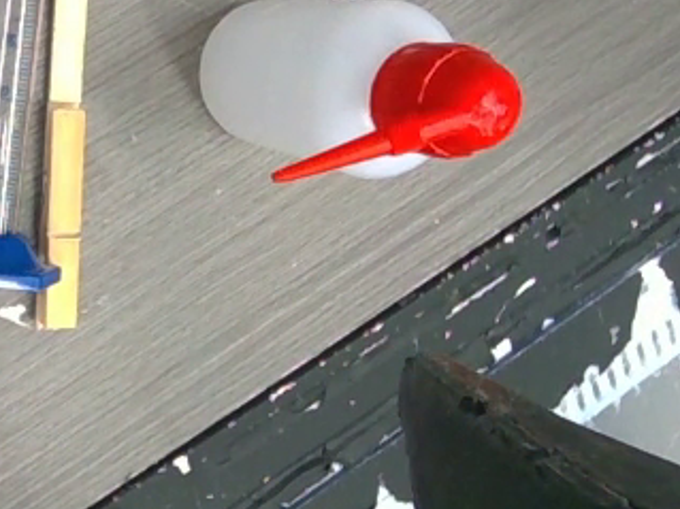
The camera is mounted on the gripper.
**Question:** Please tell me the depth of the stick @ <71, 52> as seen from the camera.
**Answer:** It's about 33.8 cm away.

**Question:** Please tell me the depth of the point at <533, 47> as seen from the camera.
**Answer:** It's about 46.1 cm away.

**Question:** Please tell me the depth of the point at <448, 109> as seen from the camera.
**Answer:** It's about 26.7 cm away.

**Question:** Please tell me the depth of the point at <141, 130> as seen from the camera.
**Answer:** It's about 37.0 cm away.

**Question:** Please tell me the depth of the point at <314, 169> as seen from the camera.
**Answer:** It's about 26.2 cm away.

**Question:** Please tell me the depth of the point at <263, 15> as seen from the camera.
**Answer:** It's about 35.1 cm away.

